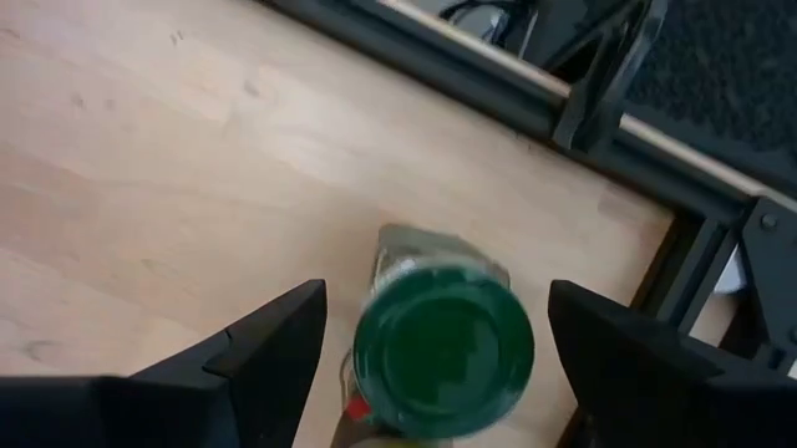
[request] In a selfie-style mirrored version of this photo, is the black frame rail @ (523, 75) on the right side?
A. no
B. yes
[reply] A.
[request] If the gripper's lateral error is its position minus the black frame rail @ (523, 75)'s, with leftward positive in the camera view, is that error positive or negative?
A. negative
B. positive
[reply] B.
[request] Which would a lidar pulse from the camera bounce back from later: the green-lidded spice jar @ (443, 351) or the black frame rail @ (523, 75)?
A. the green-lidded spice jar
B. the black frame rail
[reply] B.
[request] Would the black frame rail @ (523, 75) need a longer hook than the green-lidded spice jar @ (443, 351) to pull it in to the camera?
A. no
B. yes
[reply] B.
